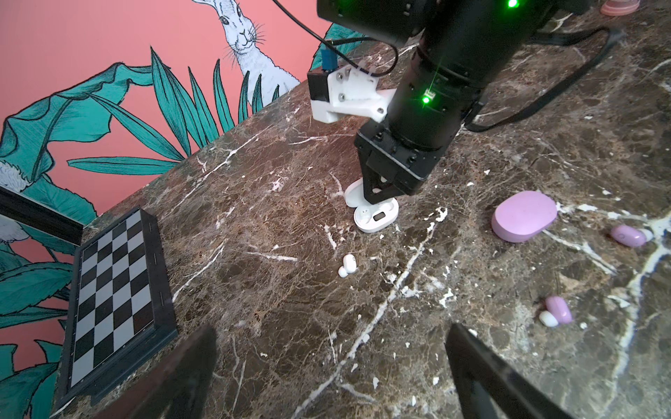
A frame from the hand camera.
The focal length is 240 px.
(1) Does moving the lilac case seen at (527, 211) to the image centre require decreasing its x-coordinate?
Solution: yes
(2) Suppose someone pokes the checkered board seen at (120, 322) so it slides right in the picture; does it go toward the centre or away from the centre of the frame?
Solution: toward the centre
